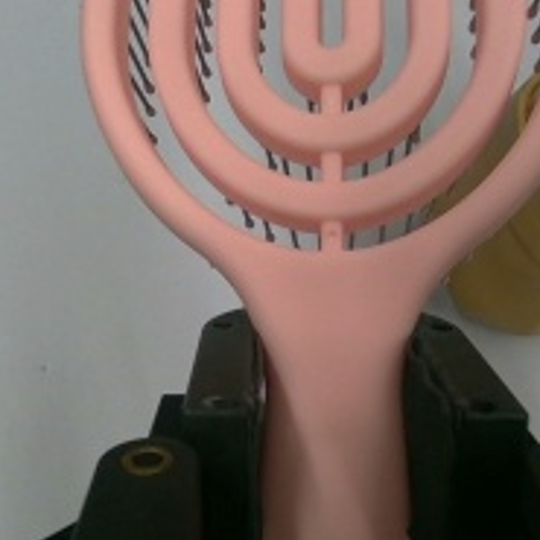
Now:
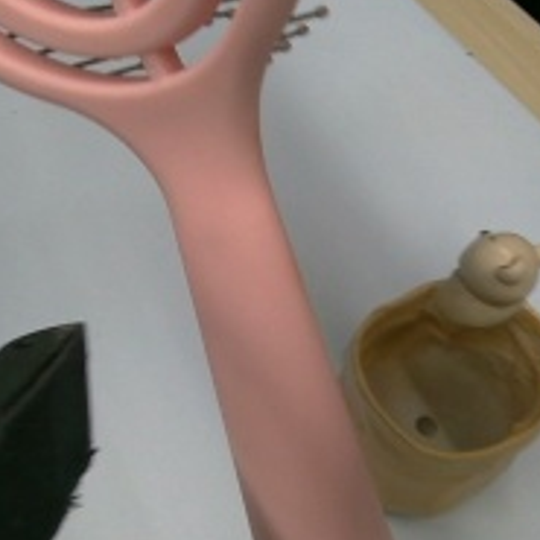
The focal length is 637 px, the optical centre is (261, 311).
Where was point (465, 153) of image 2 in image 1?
out of view
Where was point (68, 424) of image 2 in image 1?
on the gripper
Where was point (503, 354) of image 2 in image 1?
out of view
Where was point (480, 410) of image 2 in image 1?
out of view
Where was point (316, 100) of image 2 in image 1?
out of view
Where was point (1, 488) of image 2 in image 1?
on the gripper
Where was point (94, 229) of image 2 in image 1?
out of view
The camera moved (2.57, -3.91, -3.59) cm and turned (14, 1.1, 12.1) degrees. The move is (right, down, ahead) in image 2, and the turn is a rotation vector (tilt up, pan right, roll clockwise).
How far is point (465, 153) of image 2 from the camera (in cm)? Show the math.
Same point in image 1: out of view, so can't triangulate
Depth ≈ 37.8 cm
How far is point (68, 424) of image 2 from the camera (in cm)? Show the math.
Same point in image 1: it moves with the camera, so can't triangulate
Depth ≈ 8.6 cm
